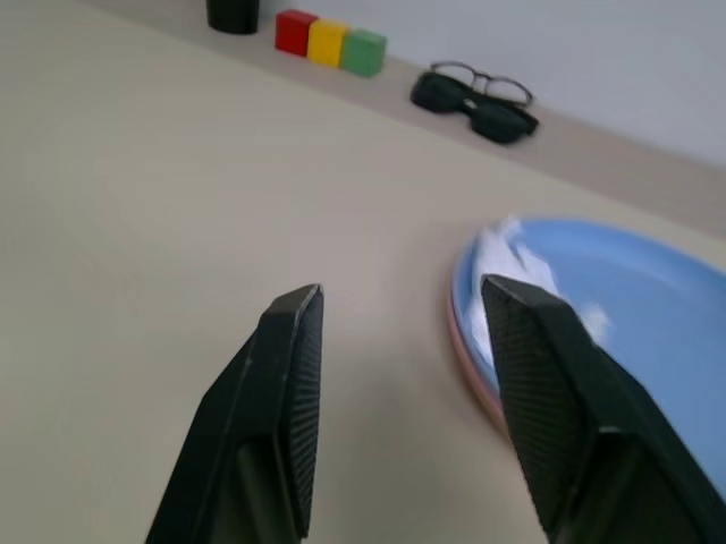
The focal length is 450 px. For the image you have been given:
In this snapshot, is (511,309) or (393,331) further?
(393,331)

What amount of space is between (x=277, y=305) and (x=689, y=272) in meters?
0.330

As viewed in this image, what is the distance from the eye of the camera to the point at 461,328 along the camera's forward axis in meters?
0.223

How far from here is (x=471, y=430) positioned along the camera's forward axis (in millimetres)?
208

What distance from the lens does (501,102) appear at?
511 mm

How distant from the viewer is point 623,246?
0.321 m

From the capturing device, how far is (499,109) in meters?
0.502

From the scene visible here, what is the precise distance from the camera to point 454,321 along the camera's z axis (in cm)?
23.2

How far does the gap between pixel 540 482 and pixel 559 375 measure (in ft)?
0.070

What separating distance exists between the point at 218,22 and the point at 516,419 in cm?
64.2

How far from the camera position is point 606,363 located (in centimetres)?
6.6

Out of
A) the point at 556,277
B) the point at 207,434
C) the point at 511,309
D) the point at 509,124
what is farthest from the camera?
the point at 509,124

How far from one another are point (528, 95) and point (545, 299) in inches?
23.36

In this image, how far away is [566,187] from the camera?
0.435 m

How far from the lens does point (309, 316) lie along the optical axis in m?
0.085

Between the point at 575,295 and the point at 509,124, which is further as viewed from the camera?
the point at 509,124

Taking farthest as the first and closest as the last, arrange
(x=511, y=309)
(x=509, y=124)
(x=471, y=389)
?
1. (x=509, y=124)
2. (x=471, y=389)
3. (x=511, y=309)

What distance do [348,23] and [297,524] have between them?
27.30 inches

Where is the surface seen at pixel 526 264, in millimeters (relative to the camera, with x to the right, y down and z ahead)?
(107, -3, 286)

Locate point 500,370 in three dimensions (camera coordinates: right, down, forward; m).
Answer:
(0.029, 0.021, 0.092)

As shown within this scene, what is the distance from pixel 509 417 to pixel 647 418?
27 millimetres

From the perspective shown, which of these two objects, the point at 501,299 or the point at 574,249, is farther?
the point at 574,249

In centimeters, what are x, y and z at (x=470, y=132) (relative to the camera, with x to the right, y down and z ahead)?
(12.4, -15.4, 50.2)
